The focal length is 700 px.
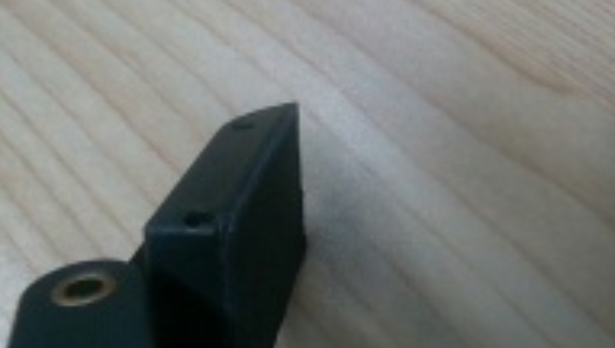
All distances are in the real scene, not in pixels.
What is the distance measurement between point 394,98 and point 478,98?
0.014 meters

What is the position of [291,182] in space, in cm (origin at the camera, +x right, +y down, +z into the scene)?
(-0.2, 0.1, 8.9)

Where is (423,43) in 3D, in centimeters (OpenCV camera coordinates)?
(2.1, -2.4, 12.4)

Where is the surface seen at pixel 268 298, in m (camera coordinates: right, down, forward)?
(-0.004, 0.014, 0.081)

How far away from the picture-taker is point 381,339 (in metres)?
0.102

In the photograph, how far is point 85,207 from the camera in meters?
0.118

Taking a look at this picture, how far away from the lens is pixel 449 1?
12.8 centimetres

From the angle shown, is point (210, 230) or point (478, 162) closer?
point (210, 230)

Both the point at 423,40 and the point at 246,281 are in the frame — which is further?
the point at 423,40

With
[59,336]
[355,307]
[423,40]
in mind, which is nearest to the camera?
[59,336]

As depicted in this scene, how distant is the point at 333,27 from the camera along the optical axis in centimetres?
12.8

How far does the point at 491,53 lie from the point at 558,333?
50 mm

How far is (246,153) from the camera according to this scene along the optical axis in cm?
8.1

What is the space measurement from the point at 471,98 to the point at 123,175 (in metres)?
0.059

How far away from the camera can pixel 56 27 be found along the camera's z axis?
0.136m

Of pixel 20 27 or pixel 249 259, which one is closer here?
pixel 249 259

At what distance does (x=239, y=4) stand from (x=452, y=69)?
0.042 metres

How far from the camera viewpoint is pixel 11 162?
12.4 cm

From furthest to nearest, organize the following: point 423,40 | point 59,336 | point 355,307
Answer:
point 423,40
point 355,307
point 59,336

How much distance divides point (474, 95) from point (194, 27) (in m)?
0.053

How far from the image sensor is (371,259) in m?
0.107

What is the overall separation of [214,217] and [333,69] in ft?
0.201

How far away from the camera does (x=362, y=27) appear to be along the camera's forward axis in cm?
12.7
